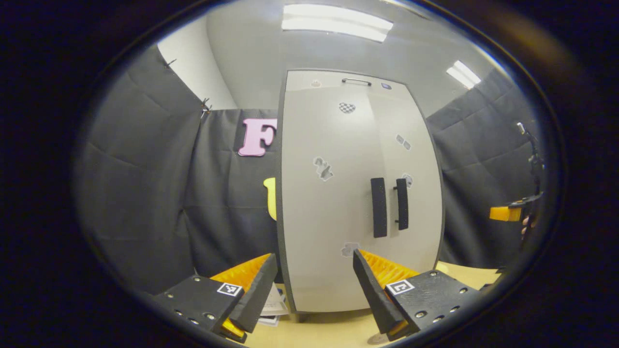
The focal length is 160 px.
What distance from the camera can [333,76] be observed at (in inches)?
17.94

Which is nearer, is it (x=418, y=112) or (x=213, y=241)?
(x=418, y=112)

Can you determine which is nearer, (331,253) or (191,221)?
(331,253)

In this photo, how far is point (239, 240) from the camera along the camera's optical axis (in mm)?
753

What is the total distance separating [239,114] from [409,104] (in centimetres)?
108.5

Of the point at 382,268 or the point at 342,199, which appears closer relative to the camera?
the point at 382,268

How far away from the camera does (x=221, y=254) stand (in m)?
0.705

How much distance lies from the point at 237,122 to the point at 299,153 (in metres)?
0.847

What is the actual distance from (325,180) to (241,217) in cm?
63.9

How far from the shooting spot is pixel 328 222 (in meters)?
0.361

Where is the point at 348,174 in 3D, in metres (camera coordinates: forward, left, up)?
(0.388, -0.103, 0.005)

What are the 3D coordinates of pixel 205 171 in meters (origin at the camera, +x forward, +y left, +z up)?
(0.819, 0.647, 0.033)

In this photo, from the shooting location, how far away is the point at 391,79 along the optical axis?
459 mm

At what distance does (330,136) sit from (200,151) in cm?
91.9

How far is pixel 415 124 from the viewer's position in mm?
442

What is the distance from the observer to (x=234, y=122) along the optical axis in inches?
38.02

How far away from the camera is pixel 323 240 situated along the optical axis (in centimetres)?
35.1

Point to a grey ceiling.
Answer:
(251,48)
